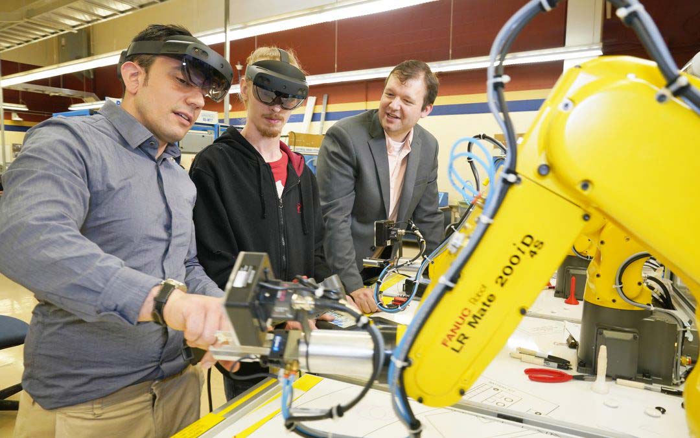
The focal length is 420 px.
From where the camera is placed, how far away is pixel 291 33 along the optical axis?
28.3 ft

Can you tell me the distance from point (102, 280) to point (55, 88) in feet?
40.4

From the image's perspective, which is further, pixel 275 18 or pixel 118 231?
pixel 275 18

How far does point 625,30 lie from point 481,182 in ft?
15.4

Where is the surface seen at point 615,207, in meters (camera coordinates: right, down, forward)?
(0.43, -0.02, 0.67)

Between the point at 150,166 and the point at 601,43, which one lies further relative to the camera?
the point at 601,43

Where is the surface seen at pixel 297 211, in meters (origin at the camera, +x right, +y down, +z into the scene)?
(-0.22, -0.03, 1.77)

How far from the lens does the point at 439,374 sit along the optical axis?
2.42 ft

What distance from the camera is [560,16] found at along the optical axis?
20.5 feet

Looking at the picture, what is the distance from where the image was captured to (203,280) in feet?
4.60

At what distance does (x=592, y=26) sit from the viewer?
604 centimetres

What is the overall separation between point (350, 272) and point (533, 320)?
0.92 m

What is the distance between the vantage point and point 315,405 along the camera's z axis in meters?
1.21

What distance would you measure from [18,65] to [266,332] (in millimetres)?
14492

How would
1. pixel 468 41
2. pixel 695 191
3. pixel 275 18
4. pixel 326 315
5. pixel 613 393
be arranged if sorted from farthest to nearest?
pixel 468 41, pixel 275 18, pixel 326 315, pixel 613 393, pixel 695 191

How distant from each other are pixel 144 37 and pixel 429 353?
48.0 inches

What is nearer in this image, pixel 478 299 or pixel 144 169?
pixel 478 299

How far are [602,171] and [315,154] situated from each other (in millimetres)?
4633

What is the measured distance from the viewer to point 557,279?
2480 mm

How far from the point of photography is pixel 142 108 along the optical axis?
129 centimetres

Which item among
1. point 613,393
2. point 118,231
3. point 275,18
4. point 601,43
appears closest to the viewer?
point 118,231

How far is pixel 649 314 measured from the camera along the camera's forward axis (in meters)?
1.44

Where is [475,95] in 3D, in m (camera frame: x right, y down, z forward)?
(2.15, -2.11, 7.15)
